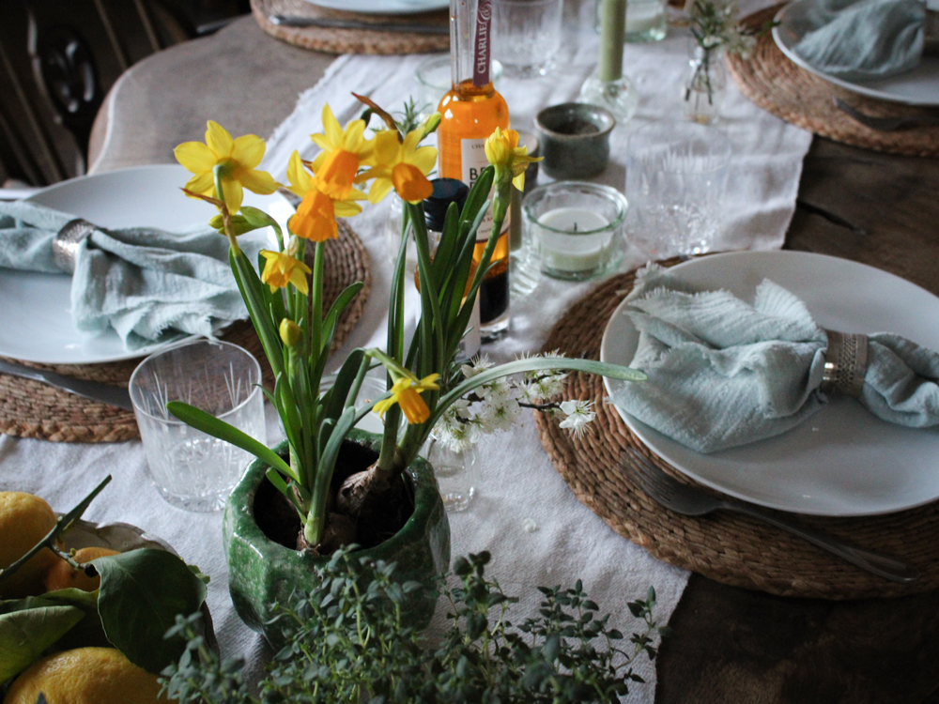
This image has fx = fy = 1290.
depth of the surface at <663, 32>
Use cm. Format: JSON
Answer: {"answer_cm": 129.5}
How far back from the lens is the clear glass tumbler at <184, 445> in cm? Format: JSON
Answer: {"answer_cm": 78.0}
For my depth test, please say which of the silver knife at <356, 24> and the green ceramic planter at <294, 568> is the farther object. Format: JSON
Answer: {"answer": "silver knife"}
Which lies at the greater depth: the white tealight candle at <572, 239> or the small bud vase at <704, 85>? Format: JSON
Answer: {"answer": "small bud vase"}
